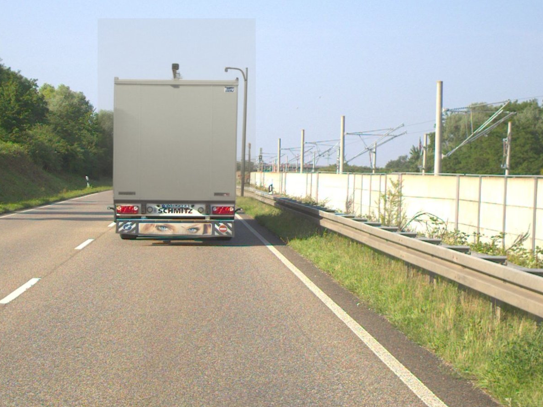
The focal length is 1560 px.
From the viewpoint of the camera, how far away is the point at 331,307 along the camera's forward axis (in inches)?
668

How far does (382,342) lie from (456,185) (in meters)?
55.6

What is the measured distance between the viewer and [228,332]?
14.4 m

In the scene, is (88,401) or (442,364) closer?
(88,401)

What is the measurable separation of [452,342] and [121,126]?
56.2 feet

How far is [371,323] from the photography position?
50.0 feet

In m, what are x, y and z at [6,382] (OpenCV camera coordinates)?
(-1.86, 1.25, 10.90)

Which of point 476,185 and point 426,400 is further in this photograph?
point 476,185

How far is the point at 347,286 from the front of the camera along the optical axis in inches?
790

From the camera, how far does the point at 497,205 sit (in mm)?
61944

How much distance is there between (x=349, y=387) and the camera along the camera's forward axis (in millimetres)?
10864

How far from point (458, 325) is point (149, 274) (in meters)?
8.27

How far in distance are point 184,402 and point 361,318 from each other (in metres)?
5.85

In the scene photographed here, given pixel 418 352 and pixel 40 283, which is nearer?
pixel 418 352

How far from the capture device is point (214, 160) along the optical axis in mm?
29940

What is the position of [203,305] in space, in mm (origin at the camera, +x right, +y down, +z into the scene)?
(-743, 1103, 16958)

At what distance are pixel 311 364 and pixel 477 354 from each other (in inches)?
51.4

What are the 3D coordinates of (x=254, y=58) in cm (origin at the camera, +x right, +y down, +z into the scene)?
(-32, -276, 2986)

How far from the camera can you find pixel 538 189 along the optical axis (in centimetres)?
5442

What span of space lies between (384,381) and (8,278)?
1038 centimetres

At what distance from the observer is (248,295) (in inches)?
727

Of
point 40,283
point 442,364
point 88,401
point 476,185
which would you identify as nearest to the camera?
point 88,401

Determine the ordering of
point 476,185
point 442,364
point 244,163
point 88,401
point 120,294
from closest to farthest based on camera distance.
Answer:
point 88,401 → point 442,364 → point 120,294 → point 244,163 → point 476,185
